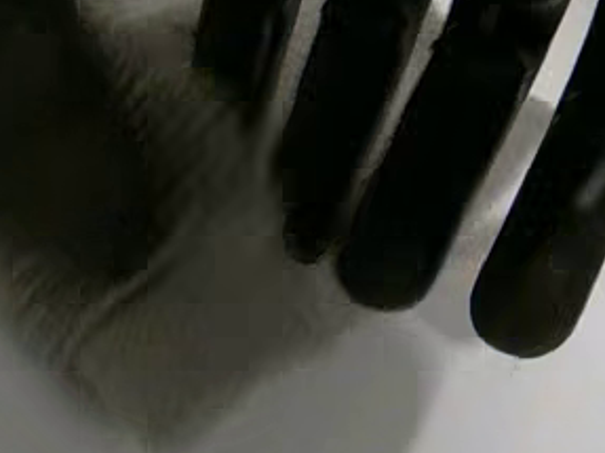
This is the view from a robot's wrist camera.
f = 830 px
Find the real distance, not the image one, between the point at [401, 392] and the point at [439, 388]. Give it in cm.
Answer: Looks like 1.2 cm.
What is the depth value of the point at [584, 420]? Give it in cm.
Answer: Depth: 19.9 cm.
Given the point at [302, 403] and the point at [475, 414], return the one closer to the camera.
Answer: The point at [302, 403] is in front.
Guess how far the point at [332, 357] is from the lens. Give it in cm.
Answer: The camera is 16.4 cm from the point at [332, 357].
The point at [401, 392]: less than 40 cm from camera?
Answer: Yes.
